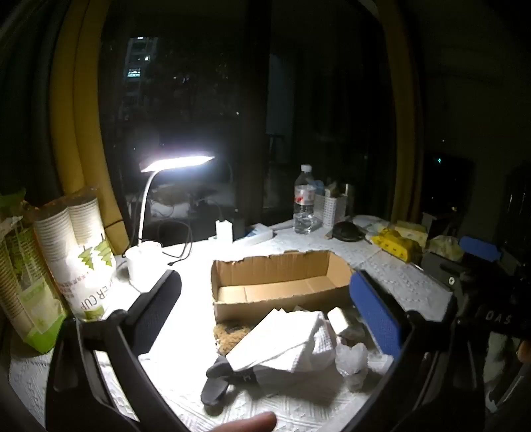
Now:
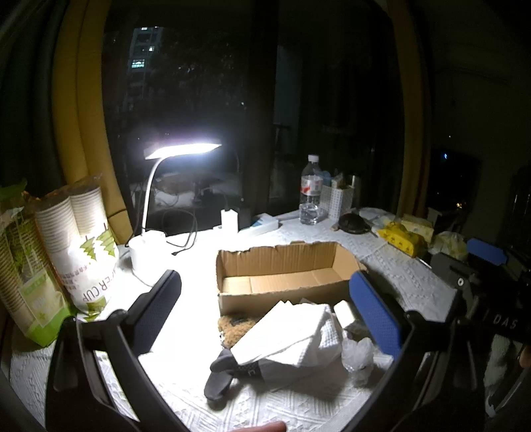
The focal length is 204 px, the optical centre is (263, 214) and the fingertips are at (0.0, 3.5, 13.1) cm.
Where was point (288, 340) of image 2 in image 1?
[282, 346]
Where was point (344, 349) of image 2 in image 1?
[338, 354]
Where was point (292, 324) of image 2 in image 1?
[286, 331]
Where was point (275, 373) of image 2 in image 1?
[270, 379]
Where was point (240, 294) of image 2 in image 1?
[234, 303]
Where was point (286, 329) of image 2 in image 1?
[280, 336]
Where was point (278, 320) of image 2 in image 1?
[272, 327]
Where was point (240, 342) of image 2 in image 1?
[234, 349]
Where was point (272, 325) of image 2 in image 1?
[266, 332]
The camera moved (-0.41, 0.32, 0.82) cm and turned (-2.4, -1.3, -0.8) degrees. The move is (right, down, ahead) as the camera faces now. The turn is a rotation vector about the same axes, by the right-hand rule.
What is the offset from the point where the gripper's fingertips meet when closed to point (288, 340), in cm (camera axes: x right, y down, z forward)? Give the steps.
Match in image 1: (282, 346)
Lens distortion: too large to triangulate
Depth: about 21.6 cm
Right of the camera: about 3.1 cm
Down from the camera: about 15.6 cm
Offset = (right, down, depth) - fingertips = (3.1, 15.6, 21.6) - (0.0, 3.5, 13.1) = (3.1, 12.1, 8.5) cm
If I closed now, would that point be between the fingertips? no
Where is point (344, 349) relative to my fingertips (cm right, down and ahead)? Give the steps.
Match in image 1: (338, 354)
Lens distortion: too large to triangulate
Depth: about 20.0 cm
Right of the camera: about 10.3 cm
Down from the camera: about 17.1 cm
Offset = (right, down, depth) - fingertips = (10.3, 17.1, 20.0) - (0.0, 3.5, 13.1) = (10.3, 13.6, 6.9) cm
If I closed now, would that point be between the fingertips? no
